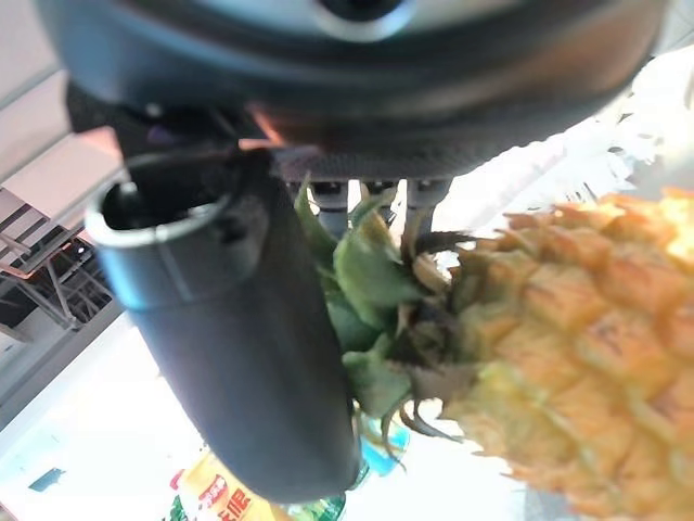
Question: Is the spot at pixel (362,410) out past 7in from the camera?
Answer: No.

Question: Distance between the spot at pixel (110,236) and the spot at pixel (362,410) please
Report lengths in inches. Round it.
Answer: 3

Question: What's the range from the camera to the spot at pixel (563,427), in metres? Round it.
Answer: 0.07

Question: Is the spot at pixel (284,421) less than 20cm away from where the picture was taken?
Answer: Yes.

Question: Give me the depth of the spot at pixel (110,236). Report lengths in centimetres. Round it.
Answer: 5

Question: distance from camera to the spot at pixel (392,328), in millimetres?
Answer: 94

